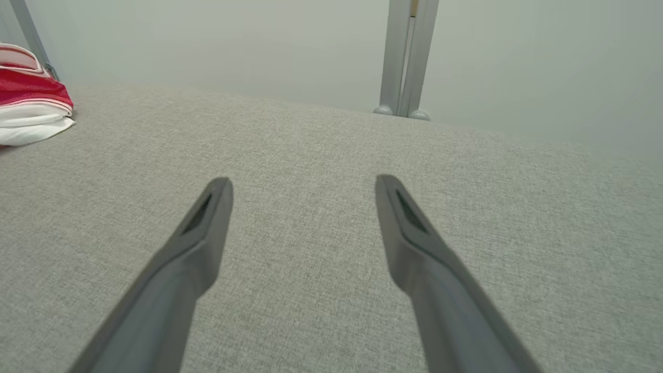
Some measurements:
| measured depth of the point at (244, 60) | 28.9 inches. |
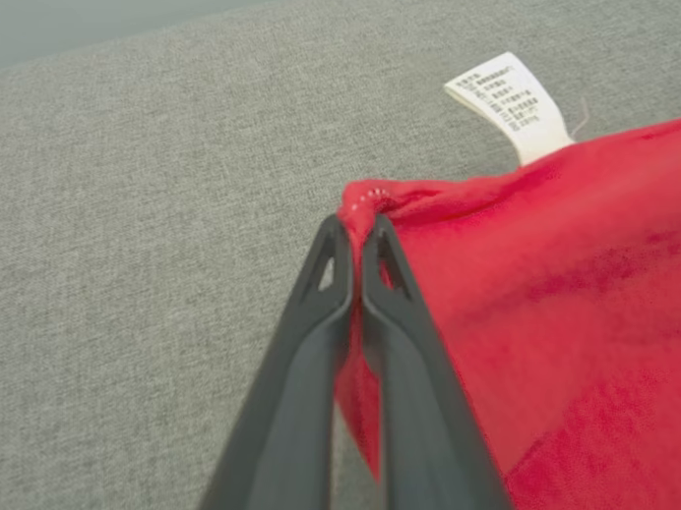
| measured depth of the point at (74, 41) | 20.6 inches. |
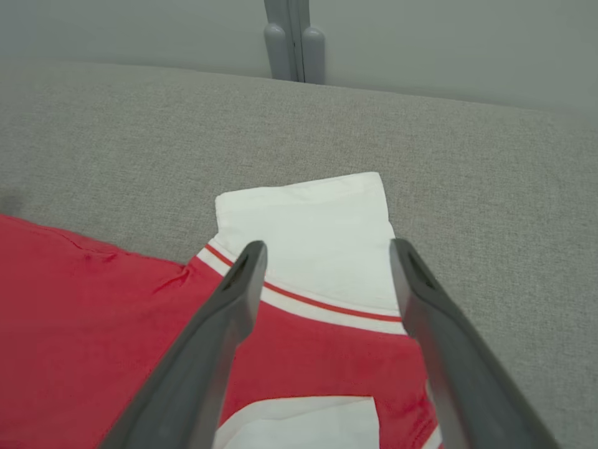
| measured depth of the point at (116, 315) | 8.6 inches. |
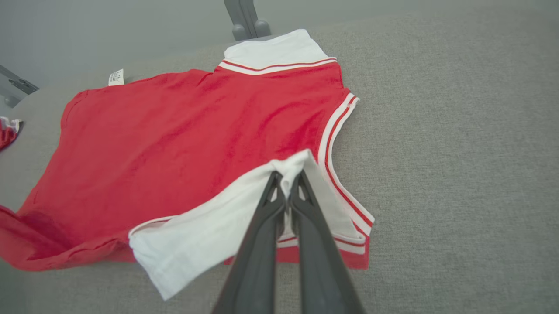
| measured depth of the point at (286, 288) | 6.9 inches. |
